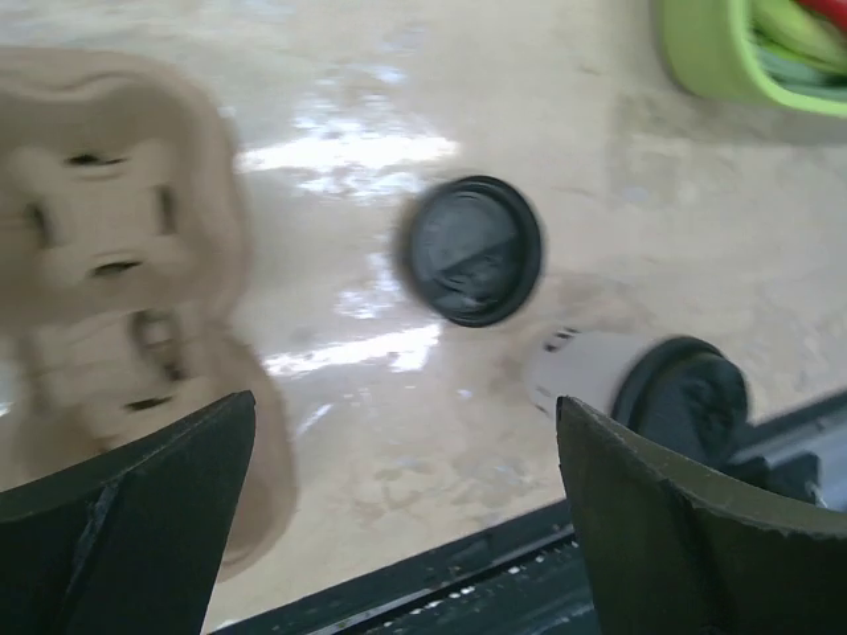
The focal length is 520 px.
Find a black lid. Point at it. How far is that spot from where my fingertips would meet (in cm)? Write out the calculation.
Where the fingertips would meet: at (403, 406), depth ≈ 14.8 cm
Black lid: at (474, 237), depth ≈ 32.7 cm
Ahead = object depth − fingertip depth = 32.7 − 14.8 = 17.9 cm
Right of the fingertips ≈ 3.5 cm
Down from the fingertips ≈ -7.8 cm
Distance = √(ahead² + right² + down²) = √(17.9² + 3.5² + (-7.8)²) = 19.8 cm
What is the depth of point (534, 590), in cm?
40.3
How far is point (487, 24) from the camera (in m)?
0.31
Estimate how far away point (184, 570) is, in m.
0.10
